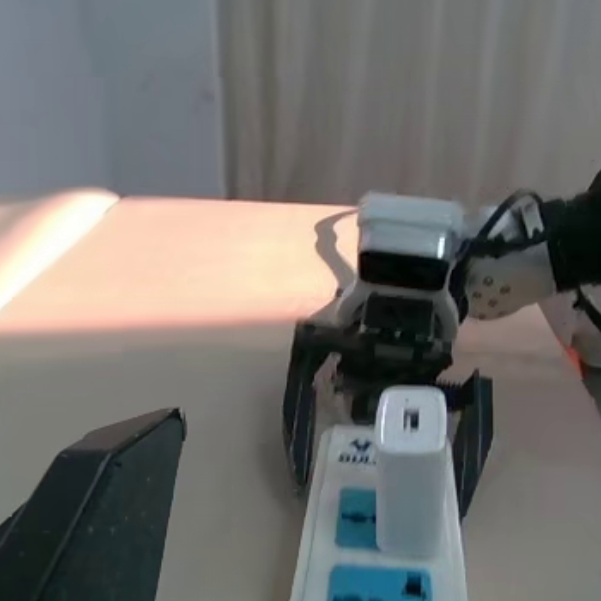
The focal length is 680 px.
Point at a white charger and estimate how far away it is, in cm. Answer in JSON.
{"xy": [412, 414], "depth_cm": 22.1}
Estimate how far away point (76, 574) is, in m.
0.07
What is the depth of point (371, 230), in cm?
30.2
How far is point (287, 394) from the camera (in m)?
0.32
